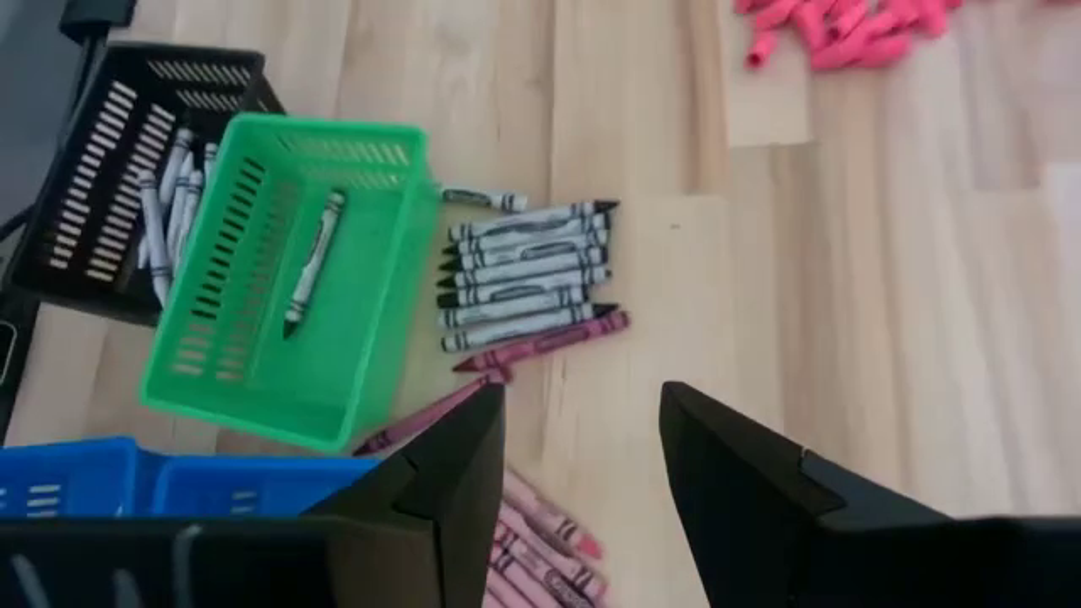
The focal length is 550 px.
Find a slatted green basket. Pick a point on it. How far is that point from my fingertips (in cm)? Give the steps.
Where the fingertips would meet: pixel (588, 401), depth ≈ 10.9 cm
Slatted green basket: pixel (298, 389), depth ≈ 29.5 cm
Ahead = object depth − fingertip depth = 29.5 − 10.9 = 18.6 cm
Right of the fingertips ≈ -13.8 cm
Down from the fingertips ≈ 2.5 cm
Total distance = √(ahead² + right² + down²) = √(18.6² + (-13.8)² + 2.5²) = 23.3 cm
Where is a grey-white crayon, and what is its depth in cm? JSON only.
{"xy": [456, 318], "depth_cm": 28.4}
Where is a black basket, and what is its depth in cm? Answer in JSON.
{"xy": [162, 86], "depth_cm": 33.5}
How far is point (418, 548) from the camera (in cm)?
5.1
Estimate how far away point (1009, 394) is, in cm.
23.3
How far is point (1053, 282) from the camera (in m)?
0.240
